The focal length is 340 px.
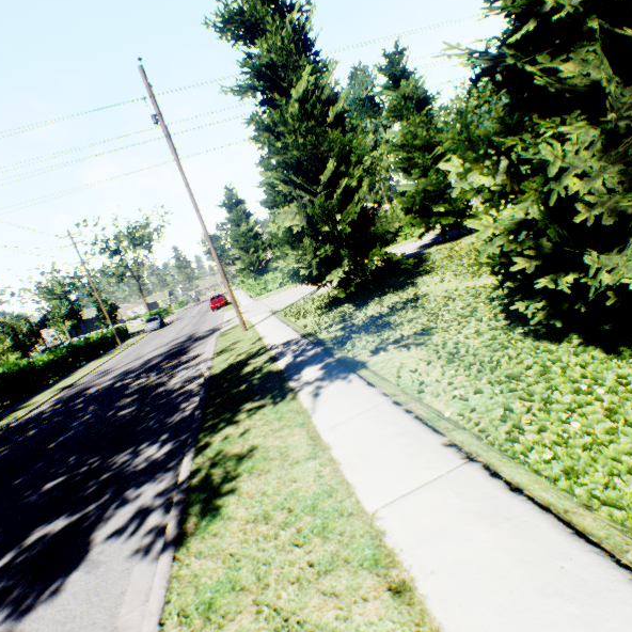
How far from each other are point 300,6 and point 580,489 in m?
14.6

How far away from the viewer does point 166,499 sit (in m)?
4.83

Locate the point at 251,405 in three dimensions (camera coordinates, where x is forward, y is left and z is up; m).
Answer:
(6.78, 1.28, -1.76)

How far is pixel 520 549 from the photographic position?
8.05 ft

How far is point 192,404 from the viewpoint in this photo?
28.0 ft

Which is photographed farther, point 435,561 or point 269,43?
point 269,43

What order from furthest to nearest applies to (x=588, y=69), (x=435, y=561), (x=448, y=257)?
(x=448, y=257)
(x=588, y=69)
(x=435, y=561)

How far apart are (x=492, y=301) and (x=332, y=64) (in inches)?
336

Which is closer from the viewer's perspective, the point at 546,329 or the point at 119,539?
the point at 119,539

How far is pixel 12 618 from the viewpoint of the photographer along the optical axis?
3.63 meters

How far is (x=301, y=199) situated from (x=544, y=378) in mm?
10629

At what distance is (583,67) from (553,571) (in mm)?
4462

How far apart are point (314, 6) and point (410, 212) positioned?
13.7 metres

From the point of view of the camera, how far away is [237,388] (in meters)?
8.14

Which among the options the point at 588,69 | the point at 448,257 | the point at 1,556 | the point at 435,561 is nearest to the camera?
the point at 435,561

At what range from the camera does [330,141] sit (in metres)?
11.2

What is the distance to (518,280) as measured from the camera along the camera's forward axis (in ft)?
29.1

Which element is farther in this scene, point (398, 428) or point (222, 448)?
point (222, 448)

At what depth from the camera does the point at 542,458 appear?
10.5 ft

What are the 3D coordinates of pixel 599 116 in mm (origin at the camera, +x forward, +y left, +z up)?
(3634, -3010, 2119)

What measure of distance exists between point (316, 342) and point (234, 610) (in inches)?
280

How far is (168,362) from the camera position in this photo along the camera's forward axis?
1574 centimetres

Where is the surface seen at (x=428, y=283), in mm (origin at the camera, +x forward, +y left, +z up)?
(12498, -4096, 1197)
